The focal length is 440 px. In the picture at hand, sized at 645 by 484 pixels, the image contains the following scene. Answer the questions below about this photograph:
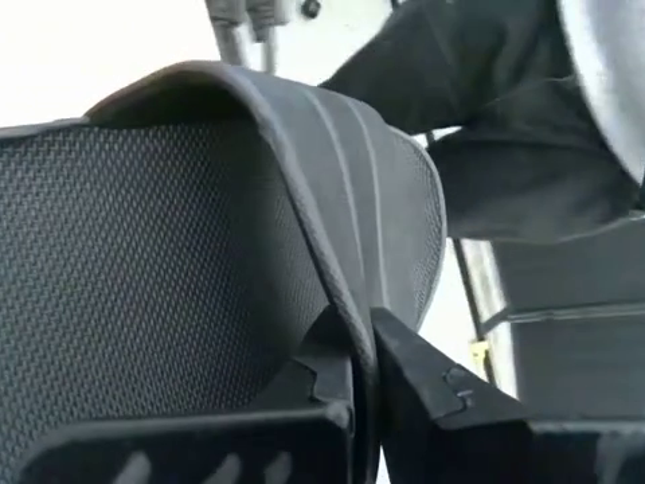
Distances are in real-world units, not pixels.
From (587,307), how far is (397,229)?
211.3 cm

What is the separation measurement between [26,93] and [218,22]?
10.9 centimetres

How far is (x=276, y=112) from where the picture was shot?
8.7 cm

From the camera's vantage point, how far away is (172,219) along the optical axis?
12.6 cm

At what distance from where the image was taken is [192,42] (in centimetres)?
22.2

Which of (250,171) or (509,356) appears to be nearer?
(250,171)

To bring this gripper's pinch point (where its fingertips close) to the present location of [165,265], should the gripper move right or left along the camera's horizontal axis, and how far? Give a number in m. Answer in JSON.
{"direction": "left", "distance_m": 0.054}

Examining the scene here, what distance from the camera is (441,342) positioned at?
66.12 inches

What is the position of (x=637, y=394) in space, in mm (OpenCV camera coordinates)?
(1326, 642, 1810)

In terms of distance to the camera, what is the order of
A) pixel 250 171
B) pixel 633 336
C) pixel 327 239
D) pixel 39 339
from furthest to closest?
pixel 633 336 → pixel 250 171 → pixel 39 339 → pixel 327 239

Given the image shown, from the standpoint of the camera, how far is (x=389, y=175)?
0.145 m

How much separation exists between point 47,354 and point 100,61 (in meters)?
0.137

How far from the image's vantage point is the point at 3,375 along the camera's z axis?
103 mm

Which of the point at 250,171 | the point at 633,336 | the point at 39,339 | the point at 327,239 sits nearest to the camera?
the point at 327,239

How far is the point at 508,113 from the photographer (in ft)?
1.684

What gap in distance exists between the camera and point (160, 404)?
0.118m

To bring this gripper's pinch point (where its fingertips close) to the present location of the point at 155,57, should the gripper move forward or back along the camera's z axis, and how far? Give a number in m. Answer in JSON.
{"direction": "forward", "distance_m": 0.097}

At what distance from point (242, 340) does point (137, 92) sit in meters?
0.074

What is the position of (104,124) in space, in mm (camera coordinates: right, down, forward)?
(-58, -31, 115)

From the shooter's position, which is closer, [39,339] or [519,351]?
[39,339]

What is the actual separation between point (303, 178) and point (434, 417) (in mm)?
49

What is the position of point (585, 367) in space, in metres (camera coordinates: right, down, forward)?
(1.166, 0.558, 1.914)

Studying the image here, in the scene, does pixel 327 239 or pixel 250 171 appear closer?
pixel 327 239

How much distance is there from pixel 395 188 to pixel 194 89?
0.241 feet

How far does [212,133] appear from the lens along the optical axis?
130 millimetres

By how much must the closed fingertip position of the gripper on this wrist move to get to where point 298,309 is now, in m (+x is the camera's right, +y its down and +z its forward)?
(-0.017, 0.001, 0.030)

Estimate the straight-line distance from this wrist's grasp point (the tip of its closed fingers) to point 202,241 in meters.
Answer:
0.054
